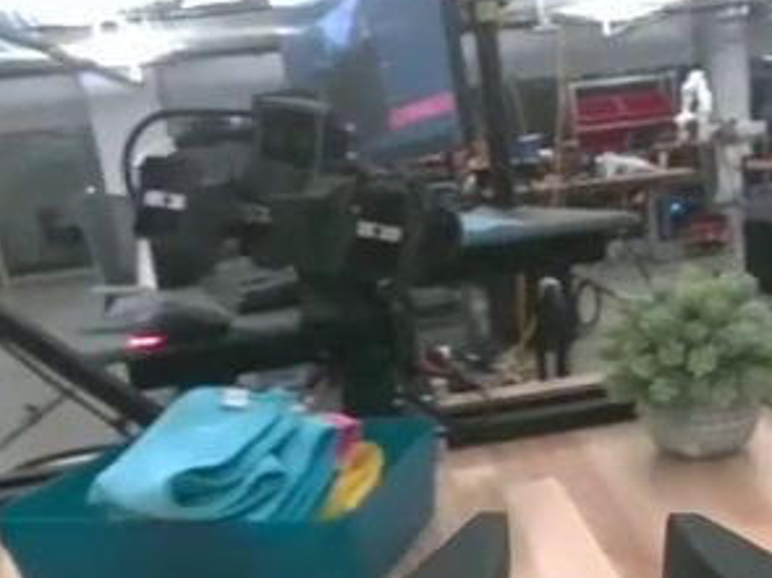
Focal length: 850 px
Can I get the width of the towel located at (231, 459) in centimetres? 12.5 cm
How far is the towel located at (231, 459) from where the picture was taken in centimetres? 50.6 cm
